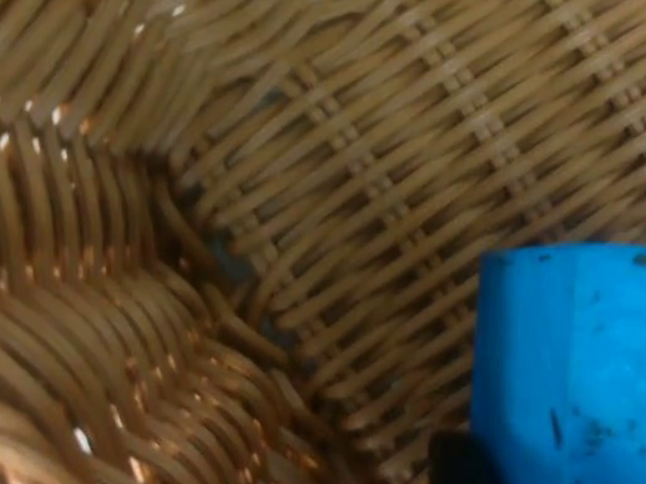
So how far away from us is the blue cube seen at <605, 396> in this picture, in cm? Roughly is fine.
8 cm
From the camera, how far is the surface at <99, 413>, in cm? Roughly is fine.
10 cm
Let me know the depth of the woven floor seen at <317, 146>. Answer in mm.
136 mm
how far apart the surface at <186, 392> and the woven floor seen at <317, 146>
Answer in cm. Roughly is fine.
5 cm
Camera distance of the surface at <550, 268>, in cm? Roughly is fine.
9 cm
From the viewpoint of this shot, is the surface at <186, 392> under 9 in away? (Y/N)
Y
